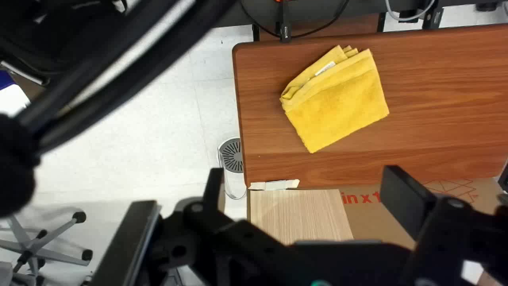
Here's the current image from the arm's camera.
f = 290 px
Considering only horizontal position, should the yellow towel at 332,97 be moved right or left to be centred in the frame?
Left.
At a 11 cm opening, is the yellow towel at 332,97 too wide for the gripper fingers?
Yep.
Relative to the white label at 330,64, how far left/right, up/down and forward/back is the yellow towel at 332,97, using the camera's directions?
Right by 1.1 cm, down by 5.5 cm and forward by 2.9 cm.
